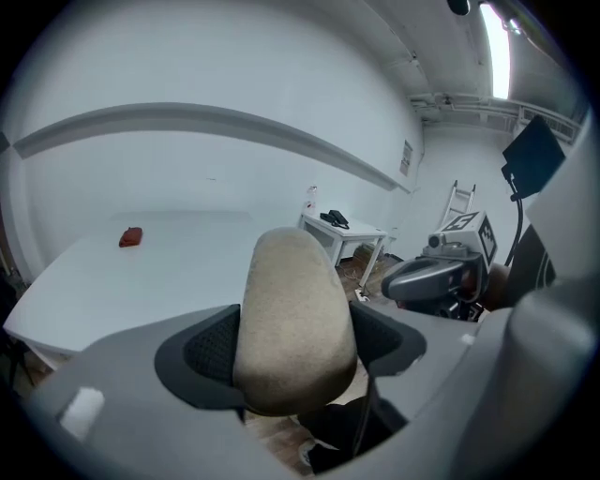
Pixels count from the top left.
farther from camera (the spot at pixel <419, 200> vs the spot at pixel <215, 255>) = spot at pixel <419, 200>
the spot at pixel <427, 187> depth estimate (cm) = 206
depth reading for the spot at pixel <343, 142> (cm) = 116
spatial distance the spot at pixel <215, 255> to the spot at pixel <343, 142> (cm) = 140
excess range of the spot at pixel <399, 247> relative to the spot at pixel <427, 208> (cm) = 51
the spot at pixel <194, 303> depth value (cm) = 28
